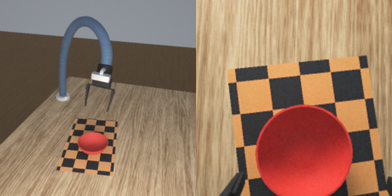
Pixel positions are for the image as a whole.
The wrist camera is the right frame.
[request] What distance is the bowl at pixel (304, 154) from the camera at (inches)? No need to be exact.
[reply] 14
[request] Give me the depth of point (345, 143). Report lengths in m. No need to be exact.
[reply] 0.33
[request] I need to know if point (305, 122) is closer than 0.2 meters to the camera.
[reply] no
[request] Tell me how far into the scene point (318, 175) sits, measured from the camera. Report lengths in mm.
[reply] 340
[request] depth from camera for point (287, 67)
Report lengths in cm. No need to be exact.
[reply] 38
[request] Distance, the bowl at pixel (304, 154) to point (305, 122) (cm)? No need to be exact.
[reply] 5
